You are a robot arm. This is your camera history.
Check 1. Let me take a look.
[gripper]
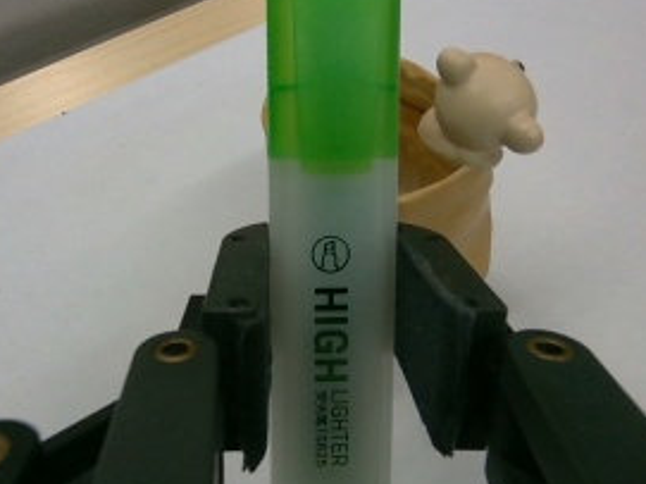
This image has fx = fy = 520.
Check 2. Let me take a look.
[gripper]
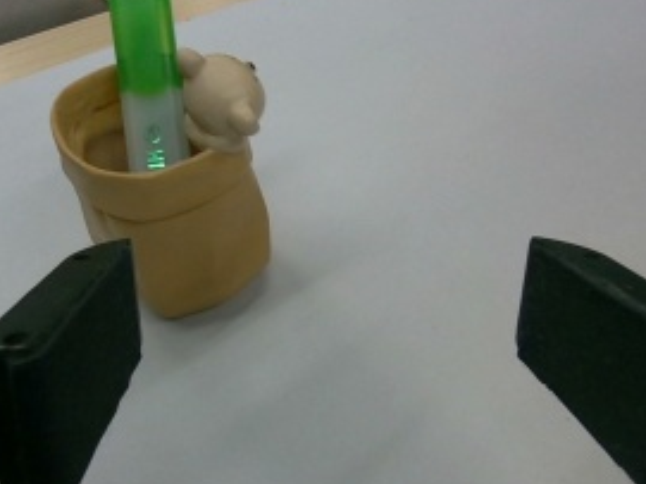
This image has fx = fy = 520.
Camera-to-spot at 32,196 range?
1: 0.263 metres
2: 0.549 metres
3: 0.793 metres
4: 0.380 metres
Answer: 1
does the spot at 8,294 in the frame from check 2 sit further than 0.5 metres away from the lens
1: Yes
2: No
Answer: 2
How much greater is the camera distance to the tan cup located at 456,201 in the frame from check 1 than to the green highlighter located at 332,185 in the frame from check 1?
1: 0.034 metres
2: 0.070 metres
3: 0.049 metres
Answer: 2
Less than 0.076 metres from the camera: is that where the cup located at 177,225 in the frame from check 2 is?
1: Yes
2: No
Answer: 2
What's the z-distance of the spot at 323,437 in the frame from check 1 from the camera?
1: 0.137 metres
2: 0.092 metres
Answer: 2
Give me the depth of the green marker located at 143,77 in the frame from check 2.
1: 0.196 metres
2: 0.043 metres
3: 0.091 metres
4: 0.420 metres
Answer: 1
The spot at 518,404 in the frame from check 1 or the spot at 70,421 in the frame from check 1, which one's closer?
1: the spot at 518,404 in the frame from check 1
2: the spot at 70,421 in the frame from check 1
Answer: 1
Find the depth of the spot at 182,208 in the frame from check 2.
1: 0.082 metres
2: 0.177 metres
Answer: 2
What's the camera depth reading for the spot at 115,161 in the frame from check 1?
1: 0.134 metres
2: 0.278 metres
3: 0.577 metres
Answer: 2
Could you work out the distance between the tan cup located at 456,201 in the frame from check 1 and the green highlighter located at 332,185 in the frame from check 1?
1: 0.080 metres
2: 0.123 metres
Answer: 1
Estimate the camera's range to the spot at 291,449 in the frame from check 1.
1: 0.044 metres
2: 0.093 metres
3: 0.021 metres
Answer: 2
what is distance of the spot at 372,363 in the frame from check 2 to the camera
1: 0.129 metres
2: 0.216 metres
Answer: 2
